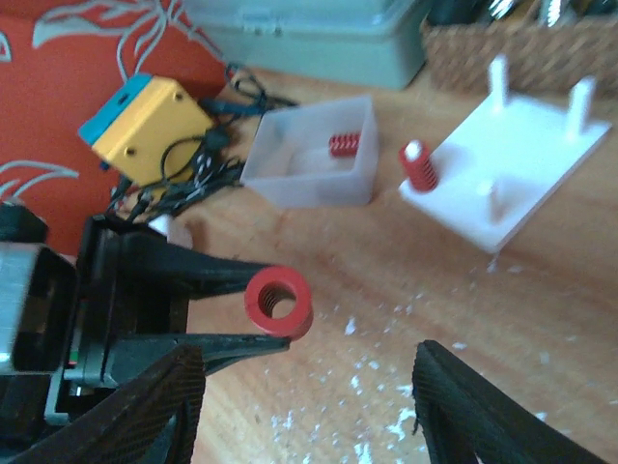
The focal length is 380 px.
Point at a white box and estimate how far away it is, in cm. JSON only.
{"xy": [291, 168], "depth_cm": 51.7}
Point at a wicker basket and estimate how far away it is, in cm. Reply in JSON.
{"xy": [550, 58], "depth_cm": 35.9}
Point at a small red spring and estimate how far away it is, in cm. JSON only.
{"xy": [415, 155], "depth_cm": 35.2}
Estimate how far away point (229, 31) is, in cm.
61.1
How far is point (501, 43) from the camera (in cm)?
37.3
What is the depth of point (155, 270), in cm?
18.1
